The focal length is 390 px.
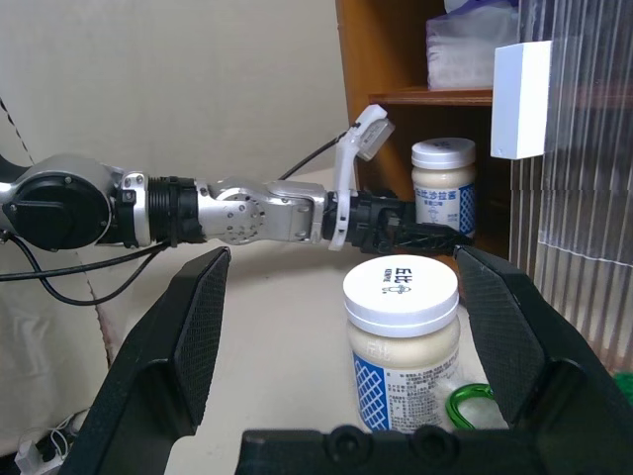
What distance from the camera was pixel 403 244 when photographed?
0.346 meters

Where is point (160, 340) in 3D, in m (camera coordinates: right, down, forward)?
(-0.027, 0.018, 0.071)

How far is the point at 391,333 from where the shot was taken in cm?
17.3

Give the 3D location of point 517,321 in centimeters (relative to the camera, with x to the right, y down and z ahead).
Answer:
(4.1, 1.6, 7.6)

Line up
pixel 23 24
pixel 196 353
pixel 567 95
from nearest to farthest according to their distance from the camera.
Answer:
pixel 196 353
pixel 567 95
pixel 23 24

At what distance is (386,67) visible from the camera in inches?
14.13

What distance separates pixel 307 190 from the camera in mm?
354

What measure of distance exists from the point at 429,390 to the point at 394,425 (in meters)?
0.028

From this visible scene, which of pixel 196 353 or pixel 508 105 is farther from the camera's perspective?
pixel 508 105

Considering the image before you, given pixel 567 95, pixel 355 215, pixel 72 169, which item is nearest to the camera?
pixel 567 95

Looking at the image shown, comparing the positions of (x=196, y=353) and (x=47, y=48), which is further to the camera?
(x=47, y=48)

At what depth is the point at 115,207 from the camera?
302 millimetres

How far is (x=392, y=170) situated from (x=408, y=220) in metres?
0.064

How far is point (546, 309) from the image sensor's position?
0.249ft

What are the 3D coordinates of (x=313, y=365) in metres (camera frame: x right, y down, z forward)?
(0.003, 0.088, 0.271)

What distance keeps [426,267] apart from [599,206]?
0.087m

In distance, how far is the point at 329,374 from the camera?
262 millimetres

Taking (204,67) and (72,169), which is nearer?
(72,169)

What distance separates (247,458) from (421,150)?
299mm

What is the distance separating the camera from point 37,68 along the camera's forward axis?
784 mm

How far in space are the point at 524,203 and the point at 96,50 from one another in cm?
88.8

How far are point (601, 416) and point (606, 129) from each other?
0.163 m

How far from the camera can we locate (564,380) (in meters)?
0.066
